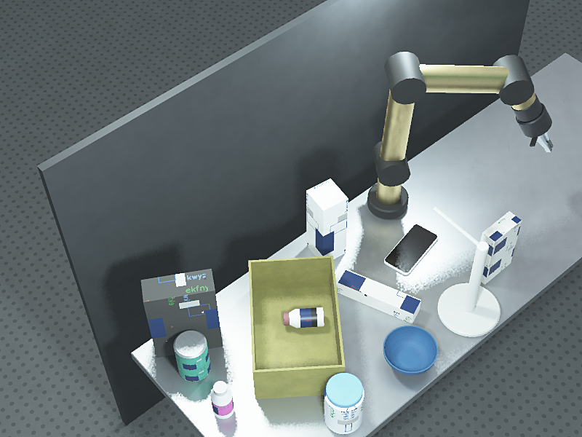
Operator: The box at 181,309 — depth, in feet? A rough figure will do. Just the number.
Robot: 7
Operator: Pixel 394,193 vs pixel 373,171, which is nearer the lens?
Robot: pixel 394,193
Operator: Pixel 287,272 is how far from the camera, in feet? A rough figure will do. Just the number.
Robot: 8
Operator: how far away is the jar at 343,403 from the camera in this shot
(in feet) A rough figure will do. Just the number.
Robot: 7
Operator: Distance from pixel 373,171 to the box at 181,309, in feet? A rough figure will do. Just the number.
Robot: 3
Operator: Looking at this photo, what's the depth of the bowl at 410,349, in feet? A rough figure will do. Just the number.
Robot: 7
